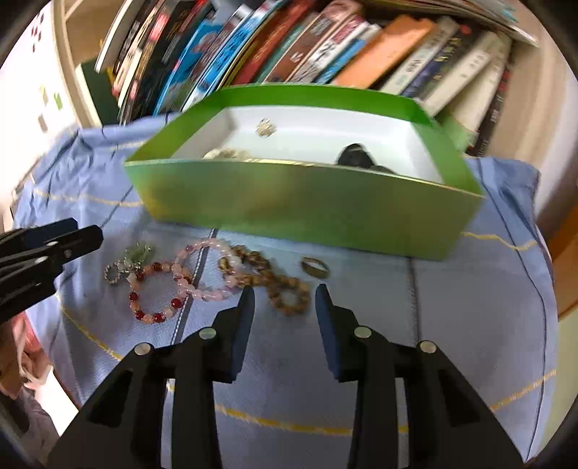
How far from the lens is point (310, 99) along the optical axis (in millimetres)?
255

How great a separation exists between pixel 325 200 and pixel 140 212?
8.09 inches

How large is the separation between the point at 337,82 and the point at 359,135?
83 mm

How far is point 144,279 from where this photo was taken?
16.1 centimetres

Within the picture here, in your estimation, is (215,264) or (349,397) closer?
(349,397)

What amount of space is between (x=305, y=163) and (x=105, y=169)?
1.327 feet

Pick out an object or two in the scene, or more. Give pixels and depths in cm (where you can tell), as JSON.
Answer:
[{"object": "pink bracelet", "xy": [202, 269]}, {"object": "green box", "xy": [300, 209], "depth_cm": 14.4}, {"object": "brooch", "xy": [266, 127], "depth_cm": 28.3}, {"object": "brown bead bracelet", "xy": [278, 285]}]

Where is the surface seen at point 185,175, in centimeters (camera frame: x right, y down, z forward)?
(-7.0, -4.2, 14.0)

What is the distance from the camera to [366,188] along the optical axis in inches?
4.65

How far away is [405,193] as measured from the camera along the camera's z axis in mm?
113

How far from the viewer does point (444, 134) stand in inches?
5.83

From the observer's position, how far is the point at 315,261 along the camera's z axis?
0.162 meters

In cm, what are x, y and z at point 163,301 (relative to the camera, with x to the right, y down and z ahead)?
(-9.6, 5.2, 14.9)

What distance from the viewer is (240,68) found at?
0.802 ft

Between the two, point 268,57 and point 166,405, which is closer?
point 166,405

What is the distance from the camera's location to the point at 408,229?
0.135 m

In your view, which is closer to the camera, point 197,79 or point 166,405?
point 166,405

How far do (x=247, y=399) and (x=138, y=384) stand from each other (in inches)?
3.32
